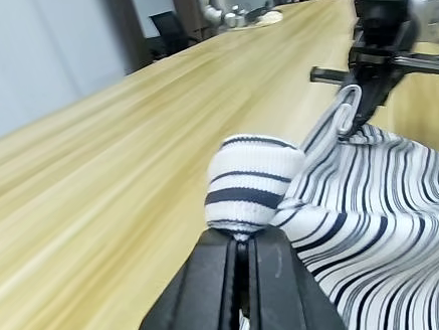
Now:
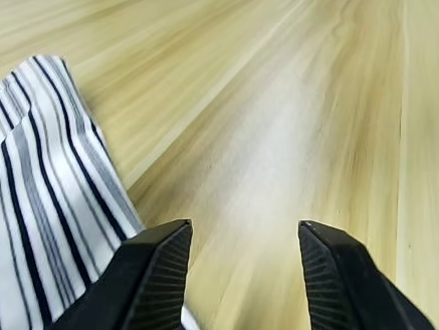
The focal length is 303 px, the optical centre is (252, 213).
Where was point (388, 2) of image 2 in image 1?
out of view
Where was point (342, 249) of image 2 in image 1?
on the gripper
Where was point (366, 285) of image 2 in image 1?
on the gripper
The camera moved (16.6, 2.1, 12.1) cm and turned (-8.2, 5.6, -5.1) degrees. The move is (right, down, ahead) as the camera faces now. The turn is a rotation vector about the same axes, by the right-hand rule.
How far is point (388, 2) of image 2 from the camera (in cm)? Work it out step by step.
In image 1: out of view, so can't triangulate
Depth by eye ≈ 40.7 cm
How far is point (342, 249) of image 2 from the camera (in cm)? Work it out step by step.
In image 1: it moves with the camera, so can't triangulate
Depth by eye ≈ 7.1 cm
